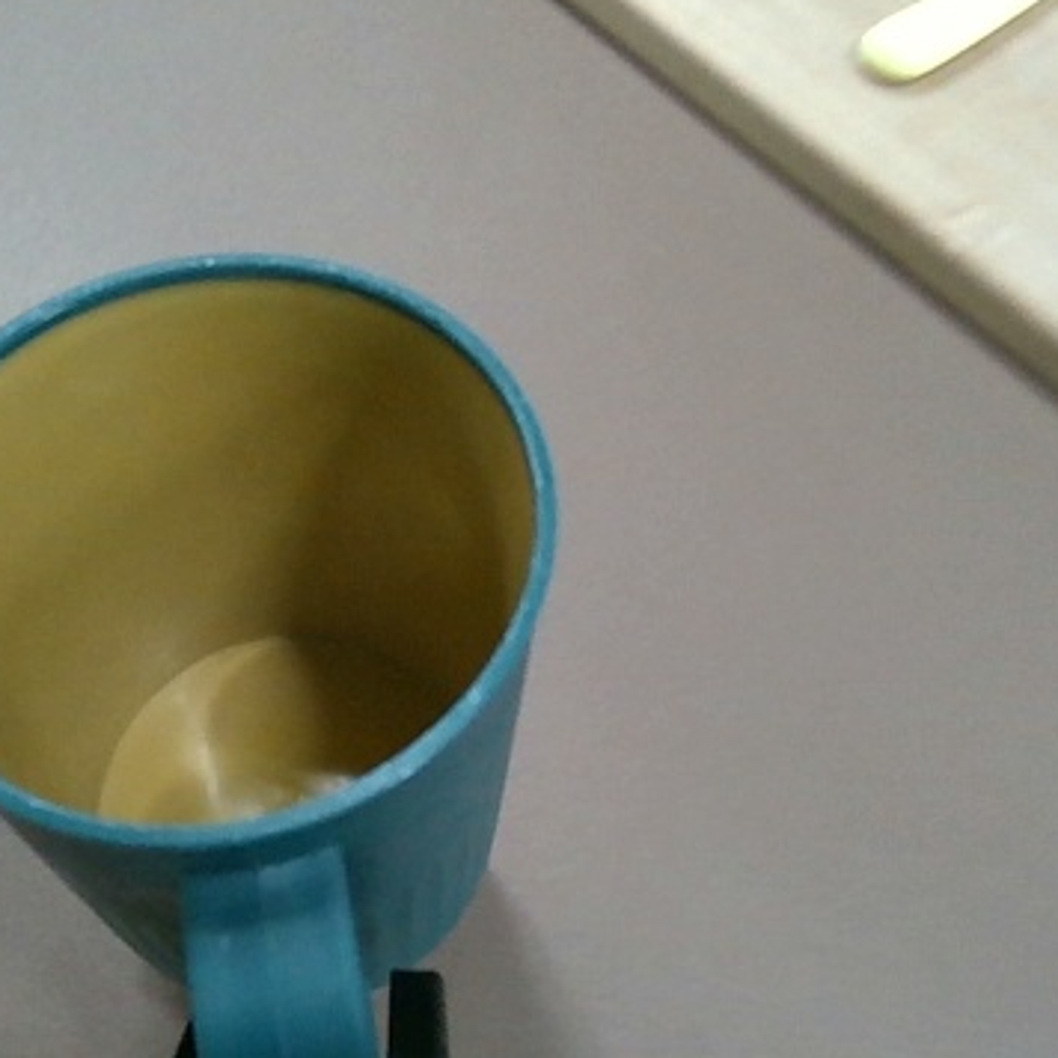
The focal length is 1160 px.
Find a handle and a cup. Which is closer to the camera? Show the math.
Handle: pixel (277, 976), depth: about 11.7 cm
Cup: pixel (203, 542), depth: about 19.6 cm
Depths: 11.7 < 19.6
Closer to the camera: handle
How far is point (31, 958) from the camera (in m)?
0.240
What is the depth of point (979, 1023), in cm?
23.4
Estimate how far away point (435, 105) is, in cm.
35.1
